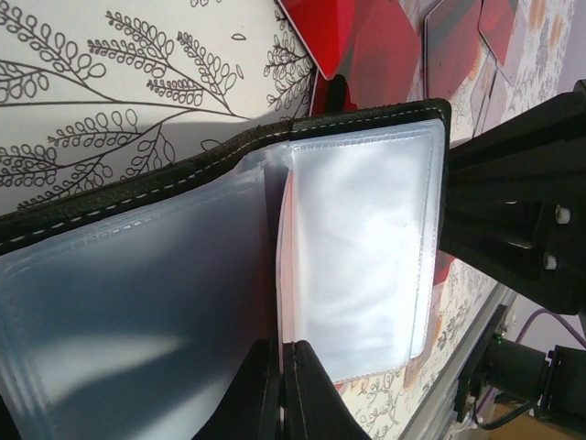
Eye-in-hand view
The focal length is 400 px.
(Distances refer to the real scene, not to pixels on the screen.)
The distance separating the spot at pixel column 585, row 114 and the spot at pixel column 416, row 423 is roughly 0.286 m.
The distance separating the spot at pixel column 22, row 115 and the spot at pixel column 416, row 325 is roughly 0.140 m.
The distance separating the spot at pixel column 119, row 185 and the spot at pixel column 382, row 27 is roughly 0.115 m.
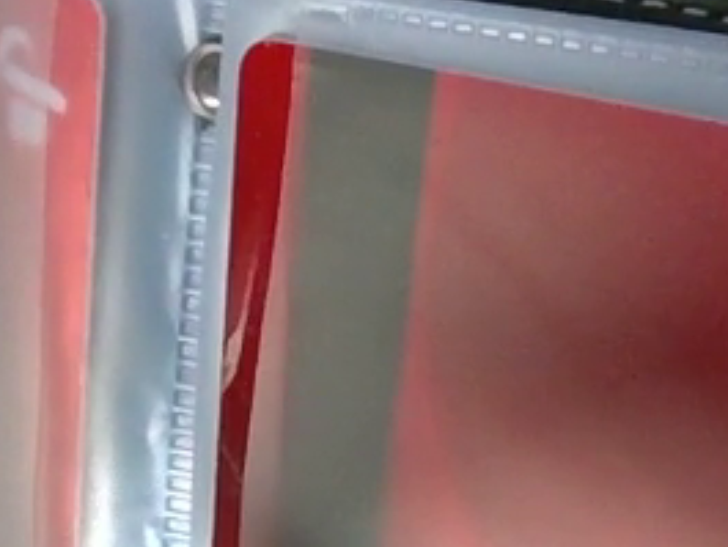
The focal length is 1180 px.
The distance separating the spot at pixel column 226, row 273 and the spot at pixel column 682, row 97 is roughly 0.043 m.
The distance separating the spot at pixel column 210, row 388 and the spot at pixel column 501, row 427 is roughly 0.030 m.
The distance separating the spot at pixel column 523, row 12 and the spot at pixel column 350, row 232 is roughly 0.022 m.
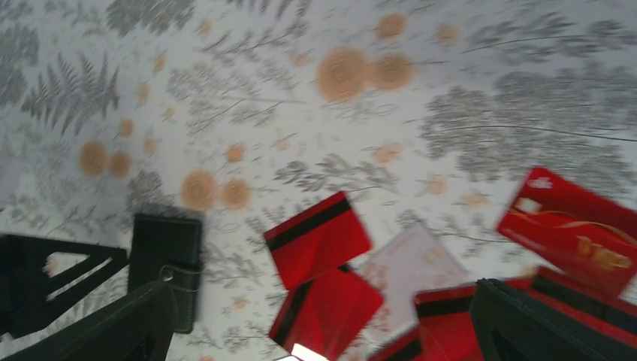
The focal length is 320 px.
The distance separating the spot at pixel column 526, row 203 and the spot at pixel column 442, row 80 is roughly 0.110 m.
The distance separating the spot at pixel column 447, row 147 and the spot at pixel column 148, row 60 is roughly 0.311 m.
The distance separating the spot at pixel column 137, row 157 and the spot at pixel column 109, row 51 is roughly 0.129 m.
